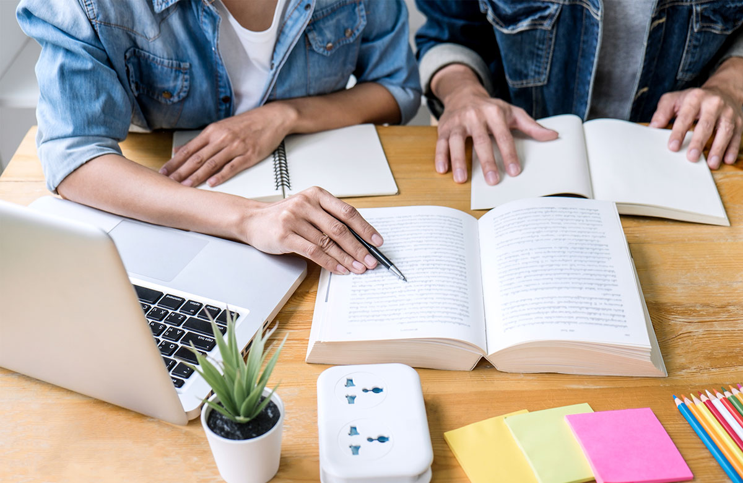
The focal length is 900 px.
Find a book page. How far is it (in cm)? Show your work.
Location: (558, 274)
Edges: (480, 233), (646, 327)
Size in pixels = √((646 - 480)² + (327 - 233)²) = 191 px
Actual size ≈ 18.1 cm
Depth = focal length · actual size / size in pixels = 900 · 18.1 / 191 = 85.3 cm
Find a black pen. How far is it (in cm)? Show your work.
Location: (379, 256)
Edges: (348, 227), (406, 281)
Size in pixels = √((406 - 348)² + (281 - 227)²) = 79 px
Actual size ≈ 7.6 cm
Depth = focal length · actual size / size in pixels = 900 · 7.6 / 79 = 86.6 cm
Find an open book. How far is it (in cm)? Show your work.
Location: (493, 293)
Edges: (318, 298), (639, 290)
Size in pixels = √((639 - 318)² + (298 - 290)²) = 321 px
Actual size ≈ 29.7 cm
Depth = focal length · actual size / size in pixels = 900 · 29.7 / 321 = 83.3 cm
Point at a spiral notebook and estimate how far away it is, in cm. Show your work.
Location: (313, 166)
Edges: (173, 148), (387, 164)
Size in pixels = √((387 - 173)² + (164 - 148)²) = 215 px
Actual size ≈ 25.4 cm
Depth = focal length · actual size / size in pixels = 900 · 25.4 / 215 = 106.3 cm
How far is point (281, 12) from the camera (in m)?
1.111
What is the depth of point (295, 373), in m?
0.799
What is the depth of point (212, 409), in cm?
69.3
